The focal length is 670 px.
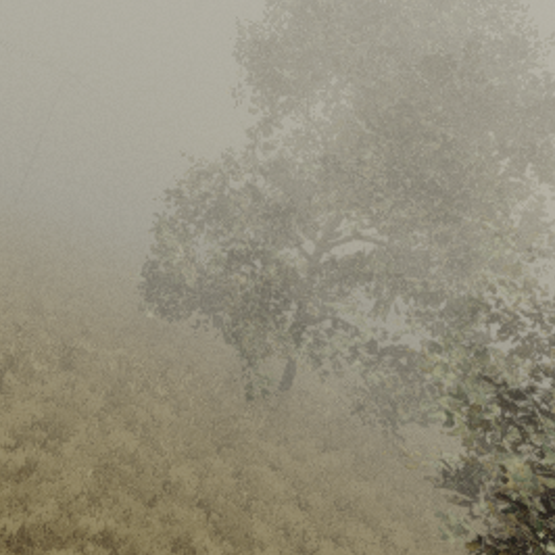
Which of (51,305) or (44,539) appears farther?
(51,305)

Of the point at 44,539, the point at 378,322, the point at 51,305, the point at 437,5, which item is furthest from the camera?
the point at 378,322

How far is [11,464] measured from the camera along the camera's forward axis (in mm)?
10523

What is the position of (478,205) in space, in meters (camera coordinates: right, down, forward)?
(5.08, -2.06, 18.71)

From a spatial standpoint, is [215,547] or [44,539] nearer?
[44,539]

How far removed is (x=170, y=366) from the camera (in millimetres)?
20161

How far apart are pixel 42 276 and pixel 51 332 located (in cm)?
803

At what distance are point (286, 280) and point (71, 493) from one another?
8810 millimetres

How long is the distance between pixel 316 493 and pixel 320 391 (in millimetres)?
10845

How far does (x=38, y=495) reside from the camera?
9940mm

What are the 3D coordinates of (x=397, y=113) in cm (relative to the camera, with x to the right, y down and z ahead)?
(311, -448, 1828)

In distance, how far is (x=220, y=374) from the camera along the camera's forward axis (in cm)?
2132

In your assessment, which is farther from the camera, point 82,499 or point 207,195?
point 207,195

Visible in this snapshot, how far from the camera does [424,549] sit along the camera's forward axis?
14.6 m

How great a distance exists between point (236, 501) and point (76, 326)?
9.69 meters

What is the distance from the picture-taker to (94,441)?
1253cm

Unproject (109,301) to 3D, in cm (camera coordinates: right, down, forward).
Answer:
(-670, 88, 2622)

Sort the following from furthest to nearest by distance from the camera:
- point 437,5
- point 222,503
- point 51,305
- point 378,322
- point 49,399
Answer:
point 378,322 > point 51,305 > point 437,5 > point 49,399 > point 222,503

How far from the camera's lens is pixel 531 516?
775 centimetres

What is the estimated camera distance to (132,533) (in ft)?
33.1

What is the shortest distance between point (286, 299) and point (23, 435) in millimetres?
7409

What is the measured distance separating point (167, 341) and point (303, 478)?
9010mm
